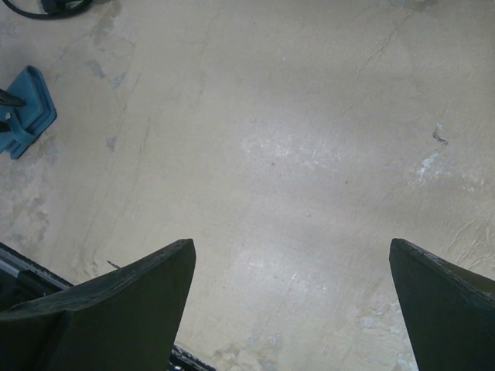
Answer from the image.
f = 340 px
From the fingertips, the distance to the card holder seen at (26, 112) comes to 44.5 centimeters.
